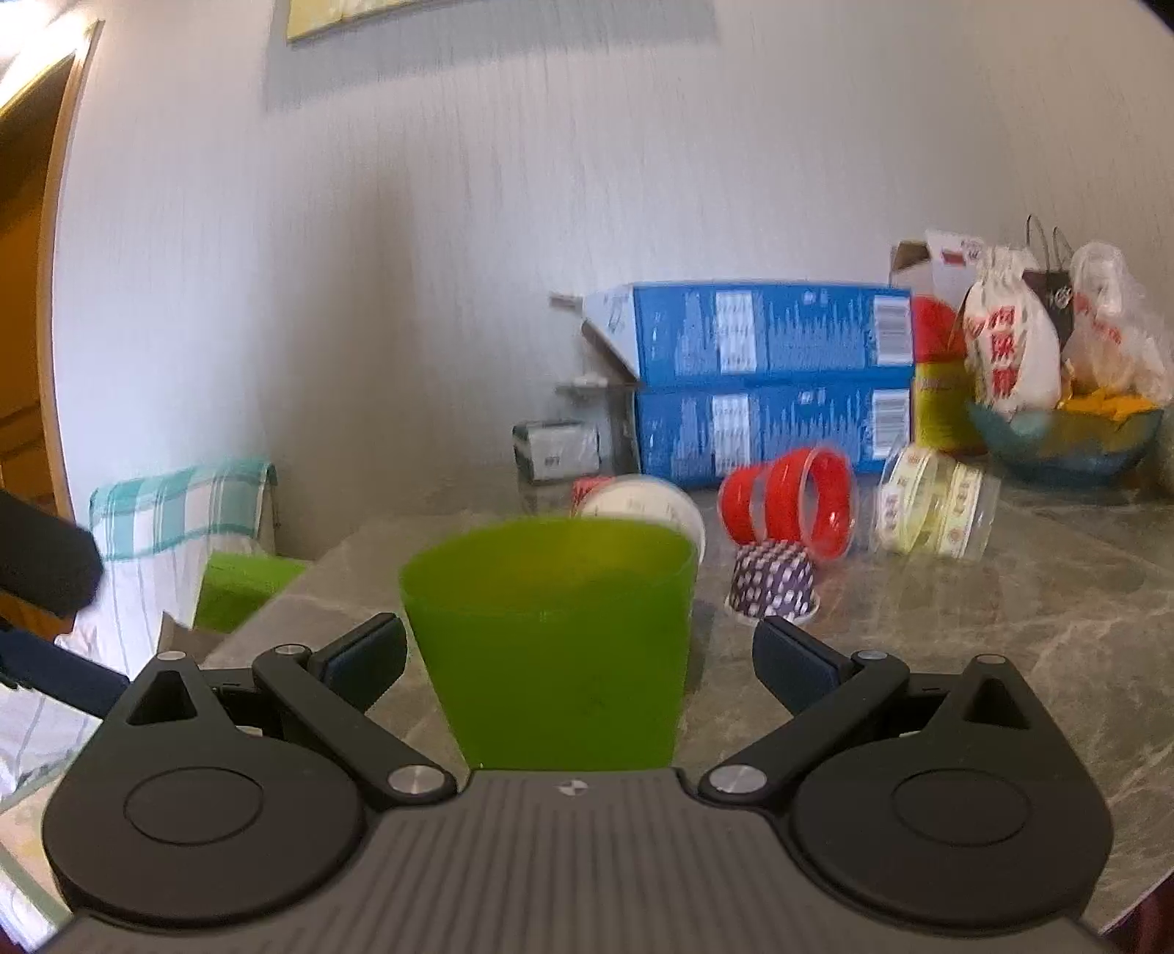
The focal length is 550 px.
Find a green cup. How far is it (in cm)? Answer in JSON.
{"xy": [552, 630], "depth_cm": 9.9}
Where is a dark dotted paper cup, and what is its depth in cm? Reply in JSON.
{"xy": [772, 581], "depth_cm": 25.4}
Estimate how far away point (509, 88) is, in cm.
69.5
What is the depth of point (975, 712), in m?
0.07
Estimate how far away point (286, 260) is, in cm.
74.5
